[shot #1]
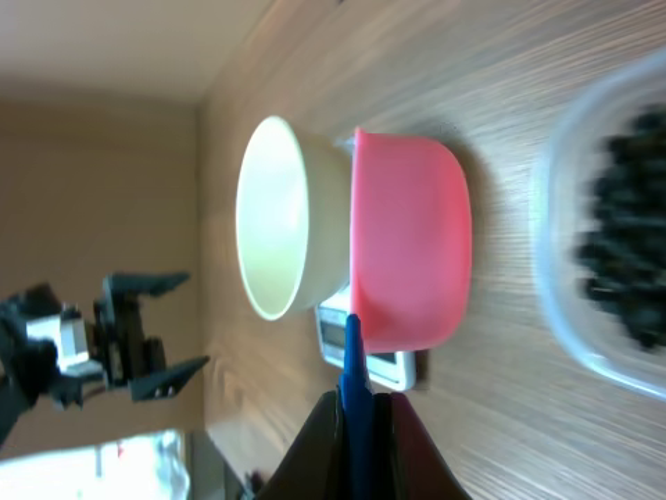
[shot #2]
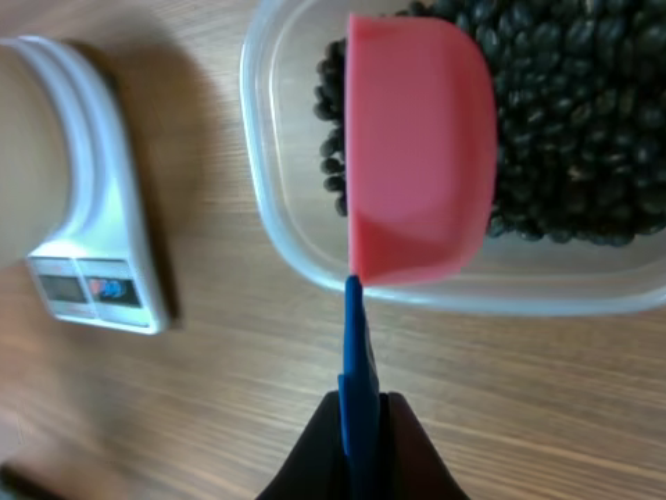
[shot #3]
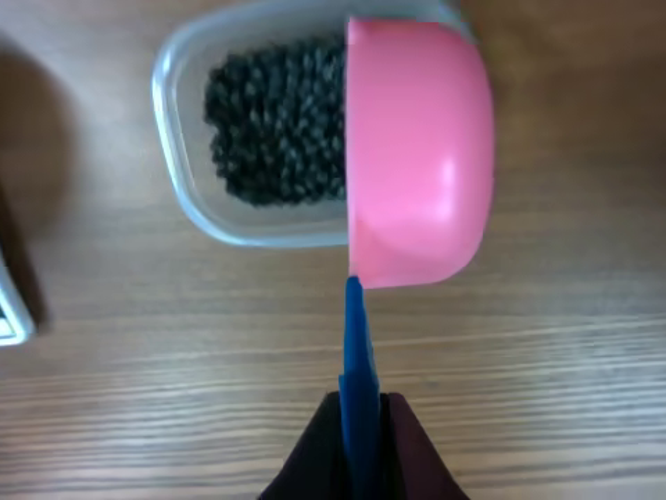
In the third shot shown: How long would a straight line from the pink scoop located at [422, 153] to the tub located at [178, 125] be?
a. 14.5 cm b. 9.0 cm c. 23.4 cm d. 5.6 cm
a

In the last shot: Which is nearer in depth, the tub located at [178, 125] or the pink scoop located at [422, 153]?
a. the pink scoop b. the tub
a

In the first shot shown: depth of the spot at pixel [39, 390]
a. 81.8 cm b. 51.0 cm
b

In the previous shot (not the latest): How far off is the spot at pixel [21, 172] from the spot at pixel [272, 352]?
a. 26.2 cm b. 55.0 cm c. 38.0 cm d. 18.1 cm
d

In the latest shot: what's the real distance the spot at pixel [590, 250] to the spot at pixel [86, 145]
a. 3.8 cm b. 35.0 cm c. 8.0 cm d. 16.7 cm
b

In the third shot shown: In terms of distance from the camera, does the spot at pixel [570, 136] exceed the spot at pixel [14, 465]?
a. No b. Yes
a

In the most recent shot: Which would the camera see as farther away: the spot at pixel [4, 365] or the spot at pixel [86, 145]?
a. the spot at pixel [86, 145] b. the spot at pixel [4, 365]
b

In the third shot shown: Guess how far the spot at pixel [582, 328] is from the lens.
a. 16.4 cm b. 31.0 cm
b

